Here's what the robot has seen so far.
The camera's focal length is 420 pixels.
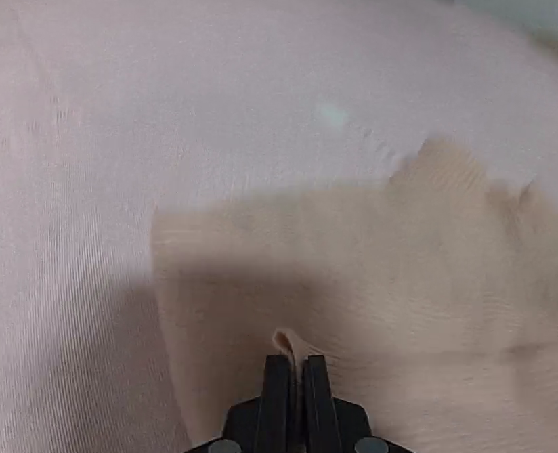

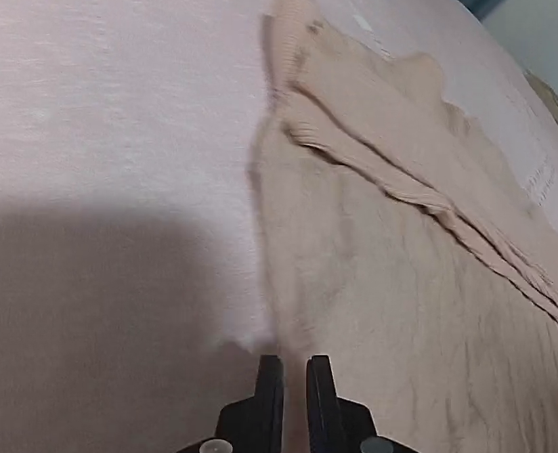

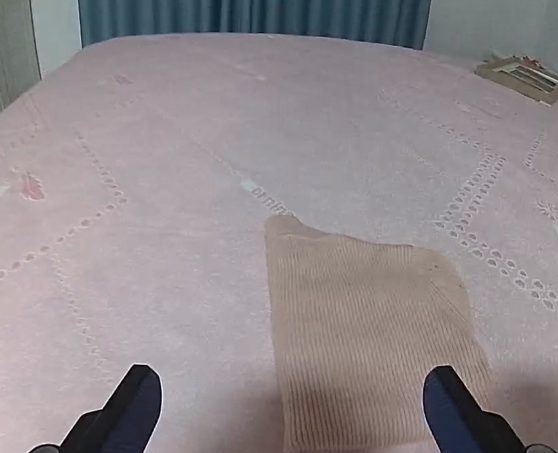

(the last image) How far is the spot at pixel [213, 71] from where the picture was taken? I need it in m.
around 1.141 meters

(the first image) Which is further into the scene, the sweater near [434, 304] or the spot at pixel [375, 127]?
the spot at pixel [375, 127]

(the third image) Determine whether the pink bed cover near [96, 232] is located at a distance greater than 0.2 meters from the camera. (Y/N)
Y

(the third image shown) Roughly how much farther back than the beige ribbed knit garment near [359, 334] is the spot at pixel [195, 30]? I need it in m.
around 1.632 meters

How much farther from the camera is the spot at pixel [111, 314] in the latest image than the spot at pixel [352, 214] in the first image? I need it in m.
0.239 meters

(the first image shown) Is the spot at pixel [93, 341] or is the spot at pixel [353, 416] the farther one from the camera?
the spot at pixel [93, 341]

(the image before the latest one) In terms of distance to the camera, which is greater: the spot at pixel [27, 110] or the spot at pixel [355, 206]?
the spot at pixel [355, 206]

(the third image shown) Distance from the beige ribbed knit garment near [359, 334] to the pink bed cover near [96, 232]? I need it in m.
around 0.388 meters

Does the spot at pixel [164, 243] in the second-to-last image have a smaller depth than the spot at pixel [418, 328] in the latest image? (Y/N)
Y

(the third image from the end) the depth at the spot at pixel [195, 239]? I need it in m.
around 0.175 meters

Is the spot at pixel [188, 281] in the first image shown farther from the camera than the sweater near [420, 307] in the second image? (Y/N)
N

